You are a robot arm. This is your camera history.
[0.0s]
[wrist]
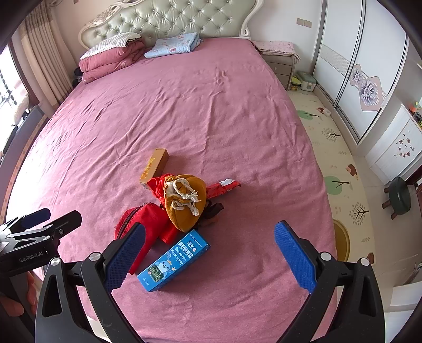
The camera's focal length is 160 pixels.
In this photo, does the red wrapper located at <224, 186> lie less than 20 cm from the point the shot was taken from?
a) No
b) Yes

a

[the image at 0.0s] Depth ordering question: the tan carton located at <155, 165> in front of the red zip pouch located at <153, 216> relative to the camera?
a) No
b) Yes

a

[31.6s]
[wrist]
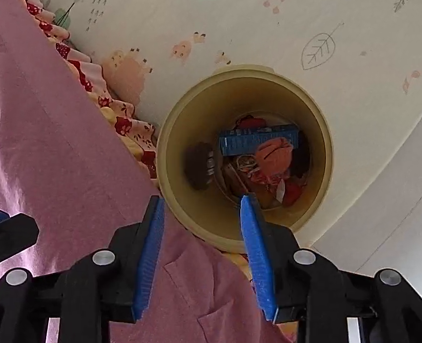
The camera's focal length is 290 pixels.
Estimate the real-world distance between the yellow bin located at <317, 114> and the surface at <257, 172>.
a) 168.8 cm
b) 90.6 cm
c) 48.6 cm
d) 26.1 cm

d

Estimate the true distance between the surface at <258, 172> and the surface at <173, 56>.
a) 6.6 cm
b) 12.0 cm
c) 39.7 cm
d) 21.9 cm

c

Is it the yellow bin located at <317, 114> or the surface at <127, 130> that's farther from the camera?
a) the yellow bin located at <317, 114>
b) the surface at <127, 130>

b

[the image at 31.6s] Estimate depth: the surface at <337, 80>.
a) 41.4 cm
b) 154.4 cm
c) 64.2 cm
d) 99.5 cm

c

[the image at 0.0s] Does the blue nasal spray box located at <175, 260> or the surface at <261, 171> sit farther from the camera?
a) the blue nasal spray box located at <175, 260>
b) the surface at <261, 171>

b

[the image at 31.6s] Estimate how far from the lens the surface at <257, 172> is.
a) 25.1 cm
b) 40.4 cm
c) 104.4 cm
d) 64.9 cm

d

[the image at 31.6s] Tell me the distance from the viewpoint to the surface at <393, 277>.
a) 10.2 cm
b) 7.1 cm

b

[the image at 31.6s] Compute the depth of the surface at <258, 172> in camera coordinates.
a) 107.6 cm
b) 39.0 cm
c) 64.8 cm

c

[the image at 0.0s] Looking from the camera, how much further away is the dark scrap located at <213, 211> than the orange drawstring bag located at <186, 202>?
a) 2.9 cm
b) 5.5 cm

b

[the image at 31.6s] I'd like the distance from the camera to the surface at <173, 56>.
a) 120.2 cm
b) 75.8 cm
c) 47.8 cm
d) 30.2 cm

b

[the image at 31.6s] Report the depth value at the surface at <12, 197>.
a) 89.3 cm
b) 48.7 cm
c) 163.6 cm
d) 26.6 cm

d

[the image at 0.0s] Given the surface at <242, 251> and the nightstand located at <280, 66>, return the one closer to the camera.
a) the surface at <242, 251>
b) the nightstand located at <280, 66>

a

